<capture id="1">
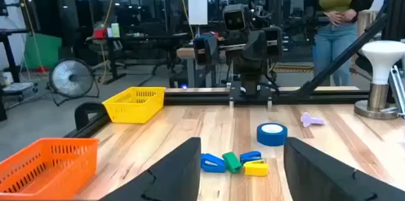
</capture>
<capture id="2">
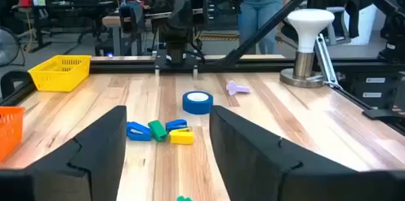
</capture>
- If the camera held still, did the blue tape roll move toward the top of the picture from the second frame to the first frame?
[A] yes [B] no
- B
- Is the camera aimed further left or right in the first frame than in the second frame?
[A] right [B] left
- B
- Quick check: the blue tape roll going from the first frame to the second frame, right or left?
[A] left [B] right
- A
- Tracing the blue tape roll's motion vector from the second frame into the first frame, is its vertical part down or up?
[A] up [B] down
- B
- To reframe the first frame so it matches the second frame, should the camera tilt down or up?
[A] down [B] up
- A
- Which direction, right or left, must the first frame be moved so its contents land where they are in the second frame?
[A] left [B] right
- A
